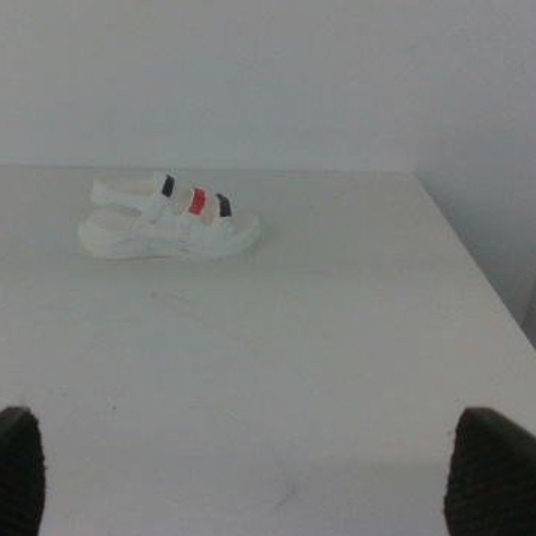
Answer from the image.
How long do you think the shoe is?
(1) 5.0 inches
(2) 7.2 inches
1
I'm curious how wide the shoe is.
(1) 8.4 inches
(2) 3.5 inches
(3) 2.3 inches
(4) 5.5 inches
3
Estimate the camera's range to the shoe.
(1) 18.6 inches
(2) 12.2 inches
1
